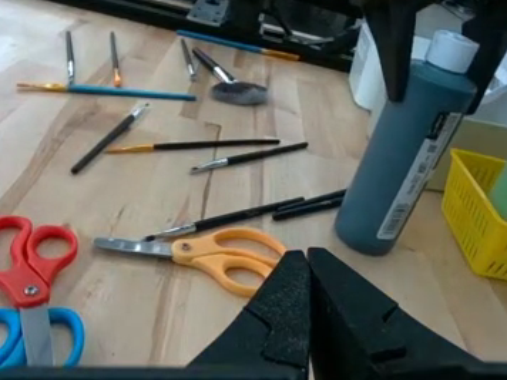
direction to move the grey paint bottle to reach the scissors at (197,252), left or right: left
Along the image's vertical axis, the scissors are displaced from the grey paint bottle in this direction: down.
